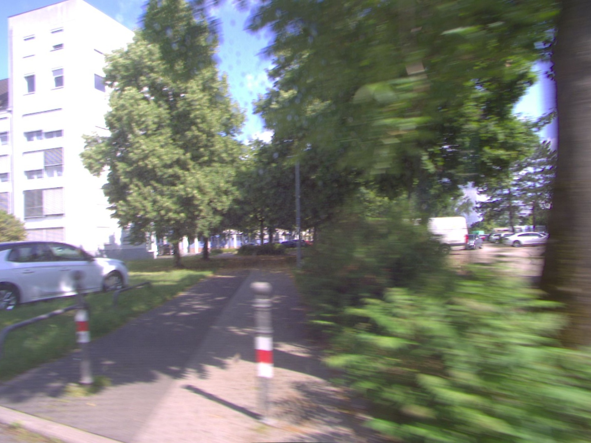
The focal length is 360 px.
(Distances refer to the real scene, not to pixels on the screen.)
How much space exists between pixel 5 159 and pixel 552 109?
39.2m

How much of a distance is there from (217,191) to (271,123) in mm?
14886

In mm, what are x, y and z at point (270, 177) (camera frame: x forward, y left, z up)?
(17210, 1178, 2000)

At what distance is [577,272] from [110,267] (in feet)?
33.6

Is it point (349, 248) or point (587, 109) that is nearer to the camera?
point (587, 109)

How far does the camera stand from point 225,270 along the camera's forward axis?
1517 cm

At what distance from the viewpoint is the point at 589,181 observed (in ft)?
7.59

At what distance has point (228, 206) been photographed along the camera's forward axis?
17.2 meters

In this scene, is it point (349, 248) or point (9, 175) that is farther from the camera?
point (9, 175)

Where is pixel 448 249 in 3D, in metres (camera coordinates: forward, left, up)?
(3.43, -1.44, -0.26)

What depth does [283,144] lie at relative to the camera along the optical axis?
323 centimetres

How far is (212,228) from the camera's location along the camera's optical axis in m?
17.3

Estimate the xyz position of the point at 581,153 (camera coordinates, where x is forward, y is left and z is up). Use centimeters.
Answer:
(232, -180, 41)

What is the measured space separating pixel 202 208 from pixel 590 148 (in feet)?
52.4

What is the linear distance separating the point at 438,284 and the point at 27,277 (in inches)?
326

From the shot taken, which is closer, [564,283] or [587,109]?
[564,283]

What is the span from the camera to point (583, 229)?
7.37ft

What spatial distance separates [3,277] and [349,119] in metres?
8.05

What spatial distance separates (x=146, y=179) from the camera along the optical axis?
627 inches

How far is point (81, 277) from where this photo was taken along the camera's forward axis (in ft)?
29.1

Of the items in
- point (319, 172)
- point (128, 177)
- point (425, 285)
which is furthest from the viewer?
point (128, 177)

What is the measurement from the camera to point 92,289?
867 cm

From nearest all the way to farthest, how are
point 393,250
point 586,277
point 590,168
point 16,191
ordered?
1. point 586,277
2. point 590,168
3. point 393,250
4. point 16,191
